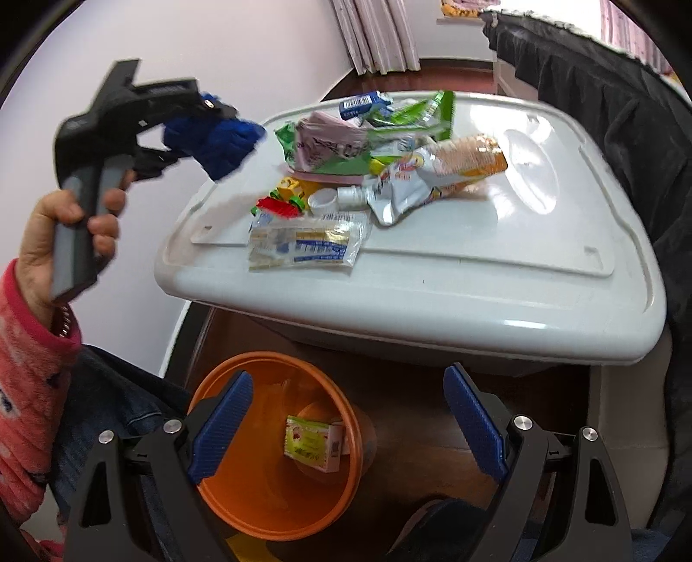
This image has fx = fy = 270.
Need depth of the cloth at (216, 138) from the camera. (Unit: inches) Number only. 7.7
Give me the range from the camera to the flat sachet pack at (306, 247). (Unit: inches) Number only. 8.7
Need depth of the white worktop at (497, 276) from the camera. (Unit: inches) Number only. 7.2
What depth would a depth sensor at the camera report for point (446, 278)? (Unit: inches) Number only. 7.7
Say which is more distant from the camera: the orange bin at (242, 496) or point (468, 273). orange bin at (242, 496)
